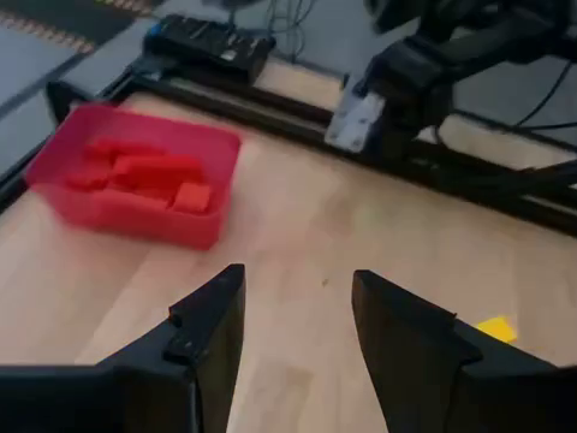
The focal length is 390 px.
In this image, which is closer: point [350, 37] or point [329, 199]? That would be point [329, 199].
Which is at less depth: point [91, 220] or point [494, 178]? The nearer one is point [91, 220].
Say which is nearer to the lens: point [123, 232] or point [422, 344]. Point [422, 344] is the nearer one.
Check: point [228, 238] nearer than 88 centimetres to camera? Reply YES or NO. YES
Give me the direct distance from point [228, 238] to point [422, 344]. I get 34.7 centimetres.
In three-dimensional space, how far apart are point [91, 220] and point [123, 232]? My estimate is 3.2 centimetres.
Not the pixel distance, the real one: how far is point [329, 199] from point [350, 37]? Looks like 209.7 centimetres.
